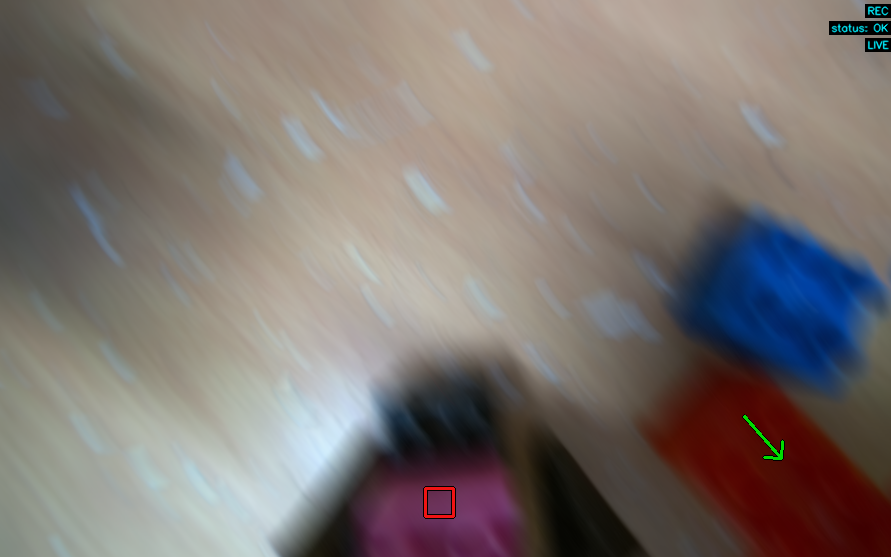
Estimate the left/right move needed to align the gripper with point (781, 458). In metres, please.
For the fingers to line up with point (781, 458), the hand should shift 0.081 meters right.

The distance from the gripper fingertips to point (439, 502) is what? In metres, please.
Right now, point (439, 502) is 0.034 meters from the gripper tips.

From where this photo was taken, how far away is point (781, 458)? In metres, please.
In this image, the depth of point (781, 458) is roughly 0.077 meters.

